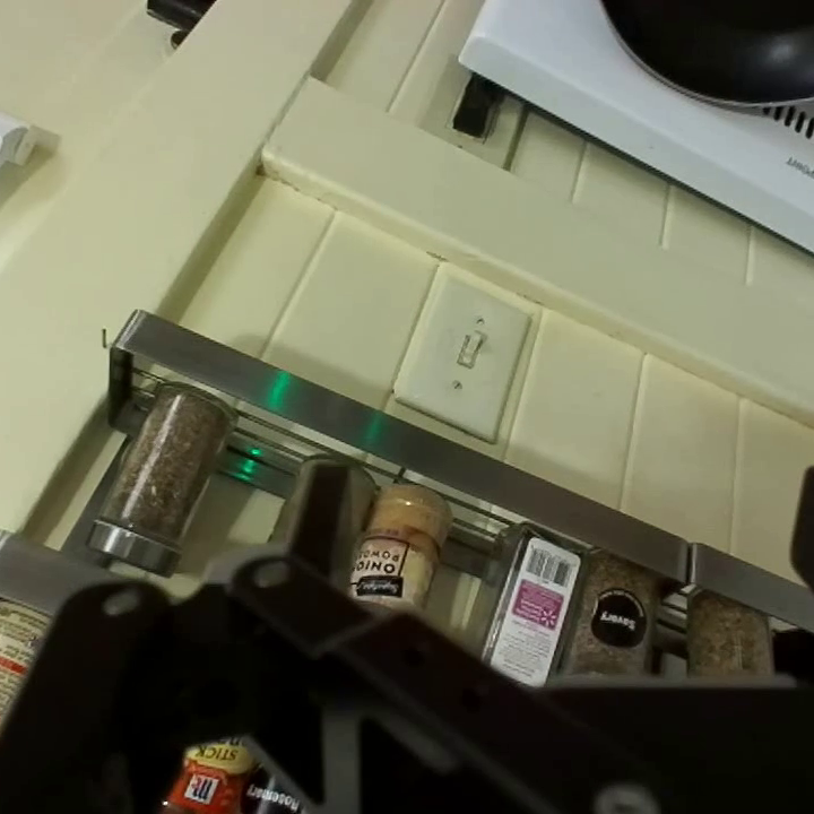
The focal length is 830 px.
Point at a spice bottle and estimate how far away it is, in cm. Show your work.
Pixel: (169, 461)
Opposite edges: (128, 562), (198, 389)
Apparent size = √((198 - 128)² + (562 - 389)²) = 187 px
Real size ≈ 9.3 cm
Depth = focal length · real size / apparent size = 830 · 9.3 / 187 = 41.3 cm
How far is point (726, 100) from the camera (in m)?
0.650
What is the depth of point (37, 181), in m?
0.655
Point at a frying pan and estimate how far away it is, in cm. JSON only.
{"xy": [747, 52], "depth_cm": 63.8}
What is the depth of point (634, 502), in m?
0.547
